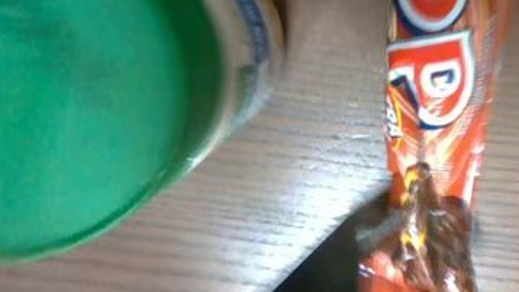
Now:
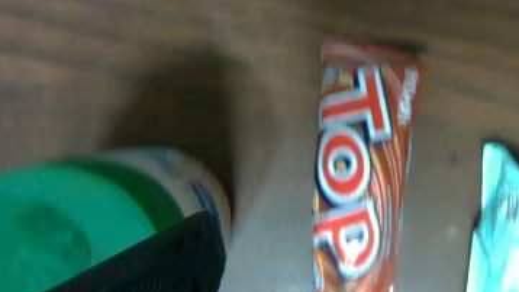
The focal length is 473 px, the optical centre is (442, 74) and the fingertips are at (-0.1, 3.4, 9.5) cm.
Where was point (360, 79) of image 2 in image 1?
out of view
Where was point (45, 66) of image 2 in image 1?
out of view
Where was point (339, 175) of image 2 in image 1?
out of view
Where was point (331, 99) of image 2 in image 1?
out of view
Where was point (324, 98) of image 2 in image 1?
out of view
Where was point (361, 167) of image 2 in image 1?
out of view
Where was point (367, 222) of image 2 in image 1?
[459, 60]
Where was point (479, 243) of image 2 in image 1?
out of view
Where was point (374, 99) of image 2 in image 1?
out of view
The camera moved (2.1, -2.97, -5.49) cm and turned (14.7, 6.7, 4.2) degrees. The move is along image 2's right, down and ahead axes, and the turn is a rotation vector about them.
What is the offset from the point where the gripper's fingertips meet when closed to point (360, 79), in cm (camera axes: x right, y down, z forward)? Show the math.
Same point in image 1: out of view, so can't triangulate
Depth ≈ 20.9 cm
Right of the camera = (x - centre x) · depth / focal length = (360 - 442) · 20.9 / 473 = -3.6 cm
Down from the camera = (y - centre y) · depth / focal length = (79 - 74) · 20.9 / 473 = 0.2 cm
Offset = (right, down, depth) - fingertips = (-3.6, 0.2, 20.9) - (-0.1, 3.4, 9.5) = (-3.5, -3.2, 11.4) cm
If I closed now, would that point be between the fingertips? no
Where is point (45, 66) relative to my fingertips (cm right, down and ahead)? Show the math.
Same point in image 1: out of view, so can't triangulate
Depth ≈ 20.0 cm
Right of the camera ≈ -17.1 cm
Down from the camera ≈ -0.4 cm
Offset = (right, down, depth) - fingertips = (-17.1, -0.4, 20.0) - (-0.1, 3.4, 9.5) = (-17.0, -3.8, 10.5) cm
If I closed now, would that point be between the fingertips? no
